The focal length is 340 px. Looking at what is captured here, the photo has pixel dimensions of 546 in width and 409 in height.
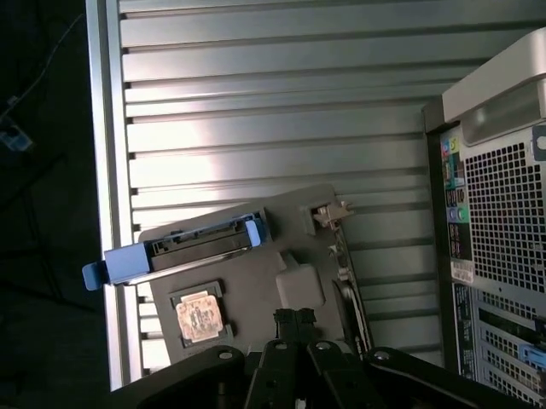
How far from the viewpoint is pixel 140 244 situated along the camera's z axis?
8.31 inches

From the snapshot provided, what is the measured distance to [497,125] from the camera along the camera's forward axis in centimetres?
26.8

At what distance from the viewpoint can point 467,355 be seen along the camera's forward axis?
35.3 centimetres

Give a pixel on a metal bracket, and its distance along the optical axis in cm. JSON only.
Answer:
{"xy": [329, 215], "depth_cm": 24.7}

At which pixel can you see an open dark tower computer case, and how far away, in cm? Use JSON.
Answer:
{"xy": [503, 196], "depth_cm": 27.2}

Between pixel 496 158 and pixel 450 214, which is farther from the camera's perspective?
pixel 450 214

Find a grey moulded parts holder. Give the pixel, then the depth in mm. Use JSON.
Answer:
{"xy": [257, 285], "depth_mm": 360}

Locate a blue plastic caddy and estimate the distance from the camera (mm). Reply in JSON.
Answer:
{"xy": [181, 250], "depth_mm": 214}

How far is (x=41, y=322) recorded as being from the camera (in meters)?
1.189

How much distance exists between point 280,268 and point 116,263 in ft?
0.614

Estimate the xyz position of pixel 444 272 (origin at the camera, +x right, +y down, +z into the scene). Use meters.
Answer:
(0.184, 0.068, 0.355)

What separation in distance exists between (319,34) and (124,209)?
29.3cm

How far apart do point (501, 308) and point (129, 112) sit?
429 millimetres

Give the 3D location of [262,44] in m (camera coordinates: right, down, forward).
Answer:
(-0.011, -0.184, 0.375)

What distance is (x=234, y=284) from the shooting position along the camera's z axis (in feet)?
1.181

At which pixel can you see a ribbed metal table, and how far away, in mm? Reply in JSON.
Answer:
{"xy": [257, 85], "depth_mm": 375}

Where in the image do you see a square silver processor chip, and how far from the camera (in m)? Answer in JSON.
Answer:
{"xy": [200, 316], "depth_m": 0.346}

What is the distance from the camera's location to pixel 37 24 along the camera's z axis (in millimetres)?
1226

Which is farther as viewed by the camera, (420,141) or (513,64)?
(420,141)

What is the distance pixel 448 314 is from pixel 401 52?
0.961 feet

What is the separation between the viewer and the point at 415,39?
0.374 metres

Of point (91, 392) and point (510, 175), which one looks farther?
point (91, 392)

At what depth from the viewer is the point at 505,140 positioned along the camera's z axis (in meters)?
0.262
